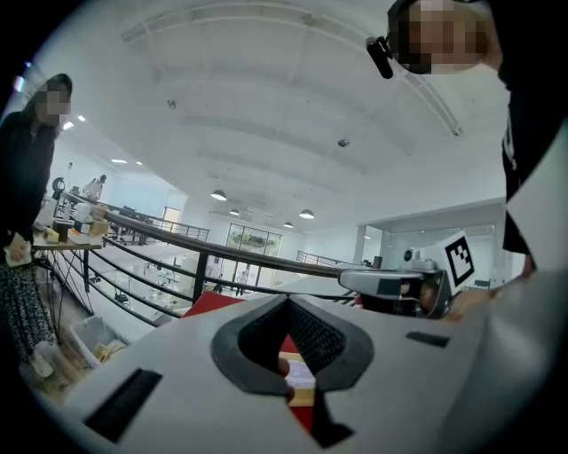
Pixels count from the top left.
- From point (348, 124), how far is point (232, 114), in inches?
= 100.8
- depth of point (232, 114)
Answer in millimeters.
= 2431
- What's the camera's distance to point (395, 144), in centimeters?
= 217.1
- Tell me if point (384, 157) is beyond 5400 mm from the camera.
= no
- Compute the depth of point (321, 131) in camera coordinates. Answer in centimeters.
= 257.0
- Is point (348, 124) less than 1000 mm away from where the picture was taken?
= no
